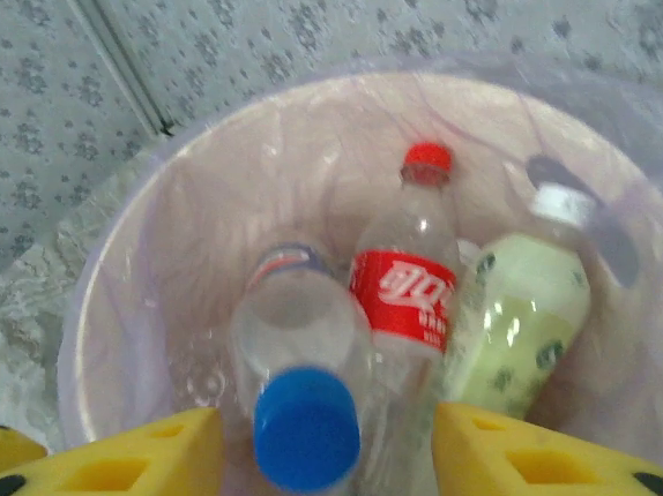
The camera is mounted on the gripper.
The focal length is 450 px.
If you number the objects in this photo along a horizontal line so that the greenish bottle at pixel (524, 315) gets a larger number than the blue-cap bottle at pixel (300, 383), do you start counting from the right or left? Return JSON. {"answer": "left"}
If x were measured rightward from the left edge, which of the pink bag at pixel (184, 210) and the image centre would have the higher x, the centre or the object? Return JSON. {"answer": "the centre"}
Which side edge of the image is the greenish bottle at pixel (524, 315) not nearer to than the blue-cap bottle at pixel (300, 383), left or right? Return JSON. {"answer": "left"}
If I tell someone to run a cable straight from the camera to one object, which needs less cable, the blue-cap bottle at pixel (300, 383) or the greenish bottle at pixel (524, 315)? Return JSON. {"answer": "the blue-cap bottle"}
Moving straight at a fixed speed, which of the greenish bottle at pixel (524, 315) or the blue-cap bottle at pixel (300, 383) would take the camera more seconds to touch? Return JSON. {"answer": "the greenish bottle"}
